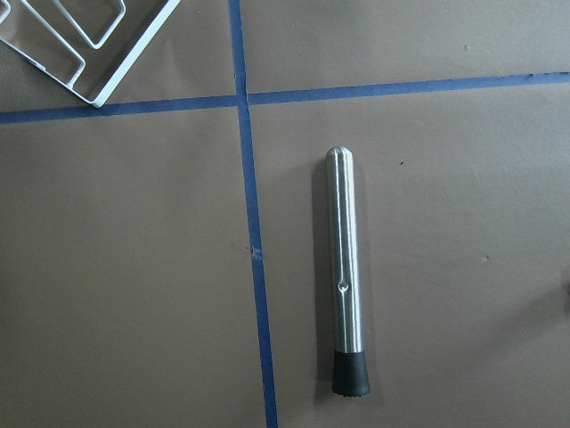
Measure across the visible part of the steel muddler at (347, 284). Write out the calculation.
Physical size ≈ 20.6 cm
Edge pixels: (343, 147), (351, 396)
Apparent size = √((351 − 343)² + (396 − 147)²) = 249 px
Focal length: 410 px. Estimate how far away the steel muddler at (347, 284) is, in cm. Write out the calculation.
Depth = focal length × physical size ÷ apparent size = 410 × 20.6 ÷ 249 = 33.9 cm
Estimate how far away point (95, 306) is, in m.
0.351
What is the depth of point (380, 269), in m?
0.368
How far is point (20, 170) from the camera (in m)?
0.348
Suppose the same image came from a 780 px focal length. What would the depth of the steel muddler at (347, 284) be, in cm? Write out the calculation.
Depth = focal length × physical size ÷ apparent size = 780 × 20.6 ÷ 249 = 64.5 cm
